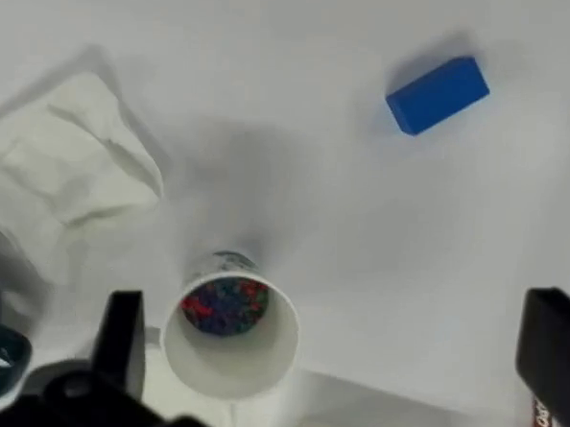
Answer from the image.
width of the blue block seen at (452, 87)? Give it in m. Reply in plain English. The real-world width of the blue block seen at (452, 87) is close to 0.034 metres.
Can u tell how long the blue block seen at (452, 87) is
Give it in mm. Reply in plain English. The longest measurement of the blue block seen at (452, 87) is around 66 millimetres.
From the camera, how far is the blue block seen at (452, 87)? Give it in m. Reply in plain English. Along the camera's viewing axis, the blue block seen at (452, 87) is 0.500 metres out.
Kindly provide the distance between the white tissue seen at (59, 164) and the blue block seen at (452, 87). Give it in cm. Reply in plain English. The distance from the white tissue seen at (59, 164) to the blue block seen at (452, 87) is 29.2 centimetres.
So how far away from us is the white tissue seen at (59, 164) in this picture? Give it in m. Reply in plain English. The distance between the lens and the white tissue seen at (59, 164) is 0.532 metres.
